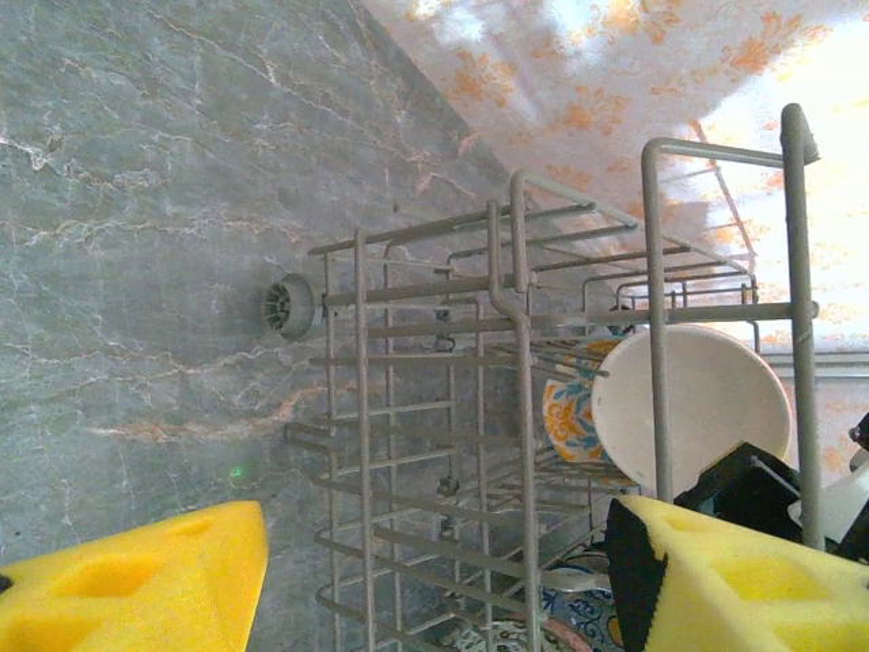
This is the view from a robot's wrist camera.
The left/right displacement of the small wheel at pixel (293,299) relative to the tool tip is 7.1 cm left.
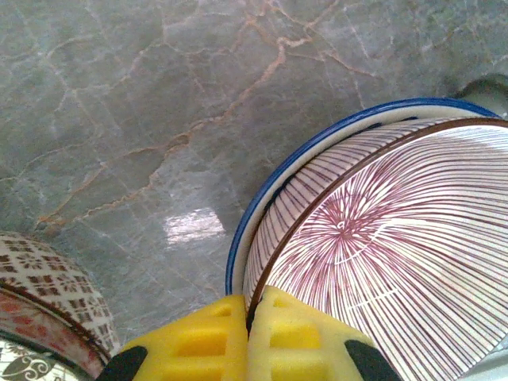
The left/right displacement of the blue-rimmed bowl at pixel (395,111) relative to the tool tip is 4.4 cm right.
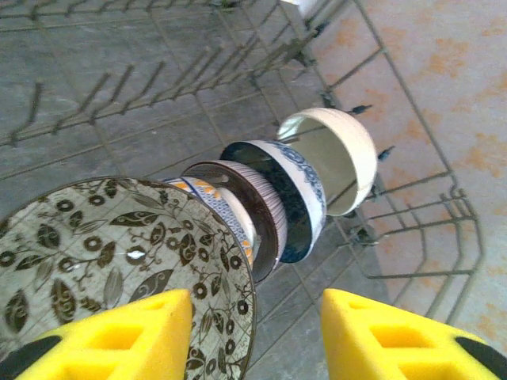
The left/right displacement of the leaf-patterned bowl at pixel (99,245) relative to the tool tip is 8.4 cm left.
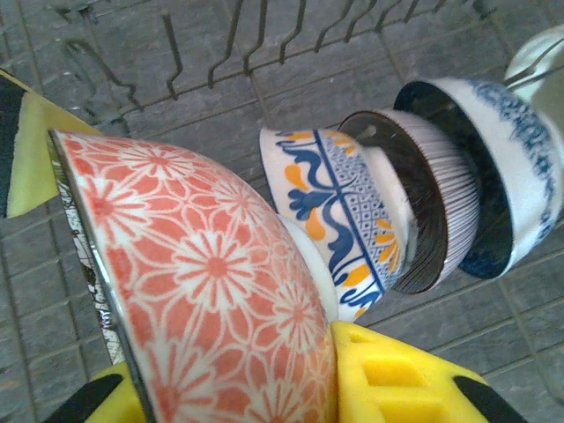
The left/right displacement of the brown ribbed bowl at pixel (435,174) relative to the tool tip is 6.8 cm right.
